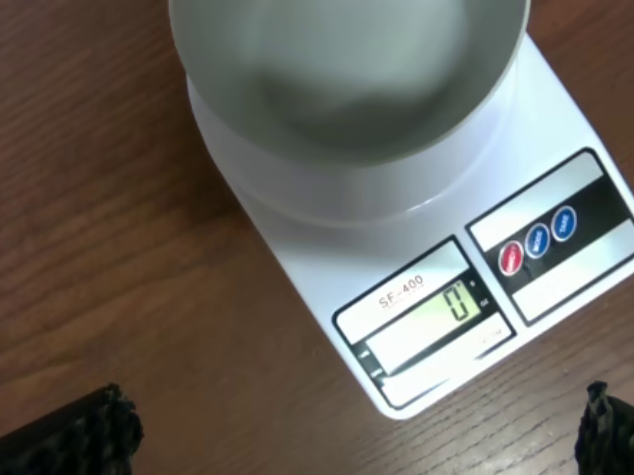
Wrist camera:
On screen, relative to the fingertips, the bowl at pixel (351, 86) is higher.
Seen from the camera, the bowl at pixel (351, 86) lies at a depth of 19.6 centimetres.
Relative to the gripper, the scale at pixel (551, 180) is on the right.
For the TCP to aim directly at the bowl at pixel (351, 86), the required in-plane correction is 0.4 centimetres to the left and 5.1 centimetres up.
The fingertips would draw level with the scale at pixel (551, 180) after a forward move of 13.2 centimetres.
